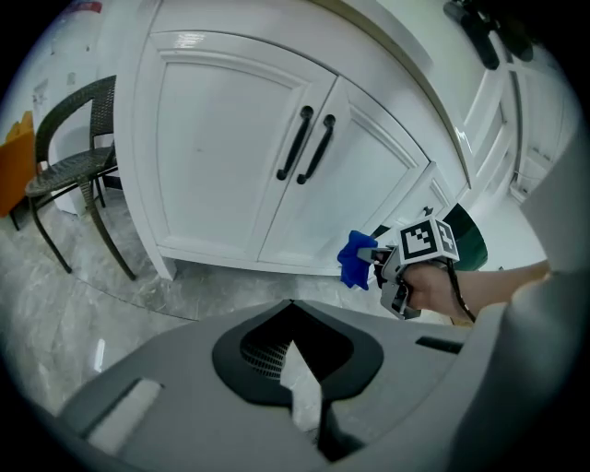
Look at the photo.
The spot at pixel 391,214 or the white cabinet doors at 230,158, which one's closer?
In the depth comparison of the white cabinet doors at 230,158 and the spot at pixel 391,214, the closer one is the white cabinet doors at 230,158.
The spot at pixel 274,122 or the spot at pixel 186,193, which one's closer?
In the depth comparison of the spot at pixel 186,193 and the spot at pixel 274,122, the closer one is the spot at pixel 274,122.
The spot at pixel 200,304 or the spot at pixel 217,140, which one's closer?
In the depth comparison of the spot at pixel 217,140 and the spot at pixel 200,304, the closer one is the spot at pixel 217,140.
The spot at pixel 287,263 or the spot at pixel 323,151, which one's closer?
In the depth comparison of the spot at pixel 323,151 and the spot at pixel 287,263, the closer one is the spot at pixel 323,151.
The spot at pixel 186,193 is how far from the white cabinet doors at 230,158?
In the real scene, the white cabinet doors at 230,158 and the spot at pixel 186,193 are separated by 117 millimeters, point to point.
